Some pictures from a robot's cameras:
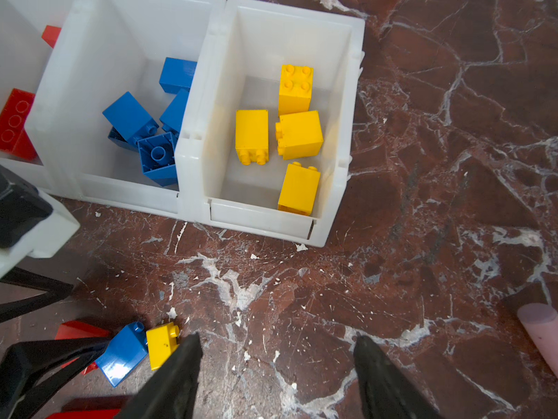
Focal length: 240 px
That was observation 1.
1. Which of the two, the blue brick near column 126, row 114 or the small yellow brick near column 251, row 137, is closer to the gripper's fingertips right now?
The small yellow brick.
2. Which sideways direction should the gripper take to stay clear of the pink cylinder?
Left.
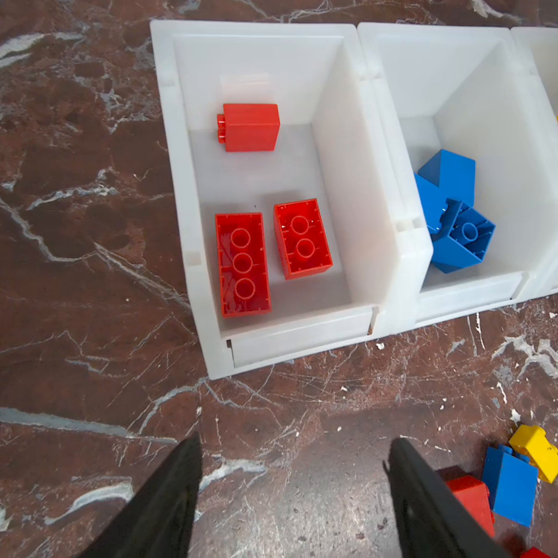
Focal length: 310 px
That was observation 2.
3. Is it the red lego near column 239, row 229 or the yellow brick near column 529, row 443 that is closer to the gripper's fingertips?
The red lego.
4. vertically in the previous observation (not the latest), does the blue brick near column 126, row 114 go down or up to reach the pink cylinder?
Down.
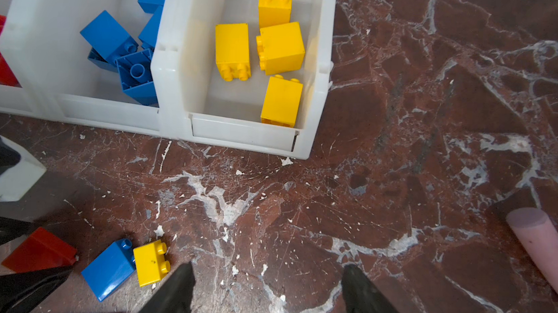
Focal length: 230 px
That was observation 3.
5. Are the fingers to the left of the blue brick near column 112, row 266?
Nope.
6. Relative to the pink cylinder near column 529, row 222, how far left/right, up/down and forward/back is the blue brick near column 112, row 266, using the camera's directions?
Left by 0.362 m, down by 0.042 m and forward by 0.014 m.
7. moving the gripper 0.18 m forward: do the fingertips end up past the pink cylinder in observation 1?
Yep.
